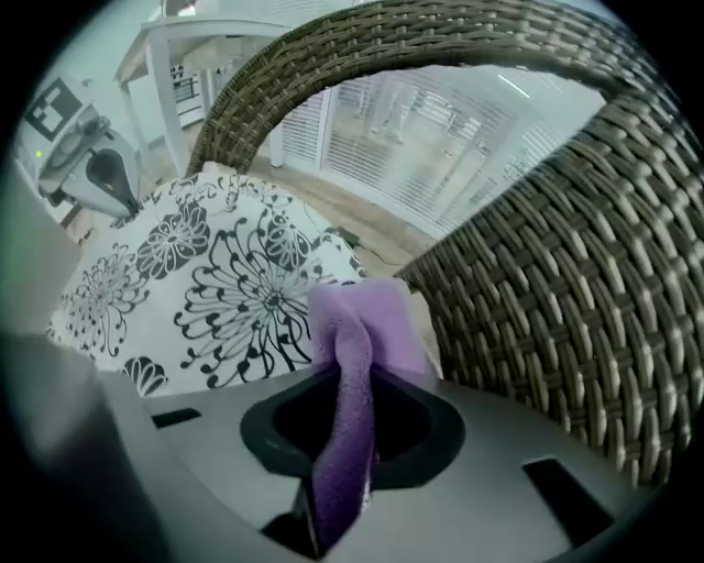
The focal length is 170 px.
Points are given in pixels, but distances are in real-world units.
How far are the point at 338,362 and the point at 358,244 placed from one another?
0.574m

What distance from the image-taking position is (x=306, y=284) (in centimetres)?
13.0

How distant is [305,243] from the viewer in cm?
14.2

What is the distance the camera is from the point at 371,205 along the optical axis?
79.1 centimetres

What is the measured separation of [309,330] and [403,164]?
2.680ft

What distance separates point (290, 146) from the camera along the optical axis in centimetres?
72.7

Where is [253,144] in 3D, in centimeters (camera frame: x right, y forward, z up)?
(-10.3, 12.6, 14.2)

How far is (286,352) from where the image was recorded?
0.107 meters

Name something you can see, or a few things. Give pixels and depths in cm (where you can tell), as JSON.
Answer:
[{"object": "purple cloth", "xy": [367, 331], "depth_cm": 11.3}, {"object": "wicker chair", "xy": [551, 276]}]

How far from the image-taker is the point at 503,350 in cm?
5.3

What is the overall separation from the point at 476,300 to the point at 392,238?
0.692 metres

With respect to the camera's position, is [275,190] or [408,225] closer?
[275,190]

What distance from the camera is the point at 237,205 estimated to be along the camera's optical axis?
13.8cm

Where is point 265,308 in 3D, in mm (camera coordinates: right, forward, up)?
(-67, 117, -20)

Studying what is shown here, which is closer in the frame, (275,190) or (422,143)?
(275,190)

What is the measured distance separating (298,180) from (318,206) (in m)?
0.226

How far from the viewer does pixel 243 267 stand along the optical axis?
12.4 cm

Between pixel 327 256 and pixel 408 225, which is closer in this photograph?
pixel 327 256
